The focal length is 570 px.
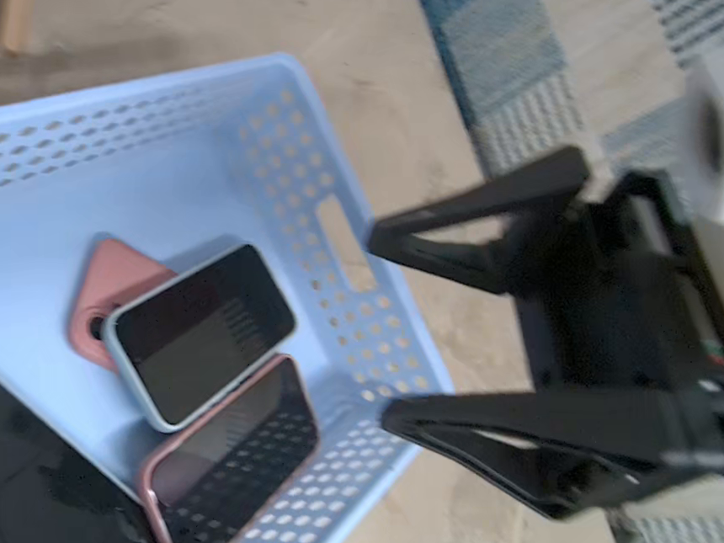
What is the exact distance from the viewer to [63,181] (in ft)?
1.042

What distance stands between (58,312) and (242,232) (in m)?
0.162

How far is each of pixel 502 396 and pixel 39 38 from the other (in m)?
0.335

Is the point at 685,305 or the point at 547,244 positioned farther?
the point at 547,244

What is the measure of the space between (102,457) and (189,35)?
313mm

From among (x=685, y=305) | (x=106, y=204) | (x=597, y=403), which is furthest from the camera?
(x=106, y=204)

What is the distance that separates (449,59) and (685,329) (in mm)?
664

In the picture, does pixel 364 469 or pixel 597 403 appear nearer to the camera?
pixel 597 403

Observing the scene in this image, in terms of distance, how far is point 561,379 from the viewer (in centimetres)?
23.8

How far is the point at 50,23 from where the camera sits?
0.347 m

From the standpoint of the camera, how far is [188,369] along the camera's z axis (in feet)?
1.055

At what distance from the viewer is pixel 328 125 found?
0.408 metres

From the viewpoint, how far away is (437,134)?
693 millimetres

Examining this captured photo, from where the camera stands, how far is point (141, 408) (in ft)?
1.013

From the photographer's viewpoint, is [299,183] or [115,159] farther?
[299,183]

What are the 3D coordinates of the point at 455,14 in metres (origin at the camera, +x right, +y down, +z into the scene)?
(0.100, -0.294, 0.804)

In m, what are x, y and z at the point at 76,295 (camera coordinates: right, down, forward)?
(-0.165, 0.011, 0.300)

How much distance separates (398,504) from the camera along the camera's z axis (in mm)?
457

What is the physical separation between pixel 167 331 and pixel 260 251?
12.6 cm

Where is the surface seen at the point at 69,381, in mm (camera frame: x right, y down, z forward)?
(-160, 56, 280)

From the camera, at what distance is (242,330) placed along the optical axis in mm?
367

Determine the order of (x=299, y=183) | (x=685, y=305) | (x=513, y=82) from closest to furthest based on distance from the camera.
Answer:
(x=685, y=305) → (x=299, y=183) → (x=513, y=82)

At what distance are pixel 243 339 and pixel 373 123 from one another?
0.307 m
